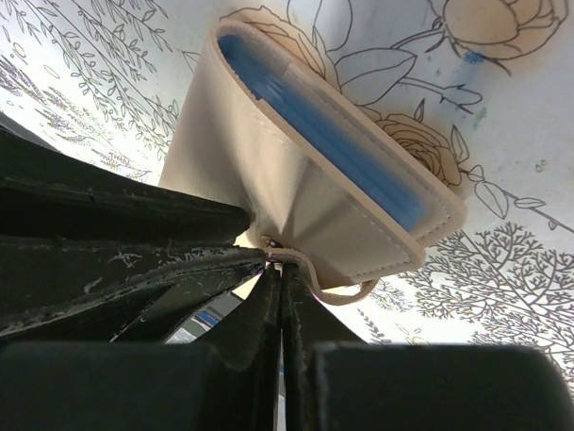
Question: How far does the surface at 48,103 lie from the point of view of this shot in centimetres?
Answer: 18.3 cm

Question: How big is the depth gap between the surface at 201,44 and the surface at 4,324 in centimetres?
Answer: 4.8 cm

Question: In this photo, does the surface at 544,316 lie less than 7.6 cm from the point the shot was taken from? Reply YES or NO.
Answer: NO

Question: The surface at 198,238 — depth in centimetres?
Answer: 12.7 cm

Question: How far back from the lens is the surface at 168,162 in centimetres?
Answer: 14.5 cm

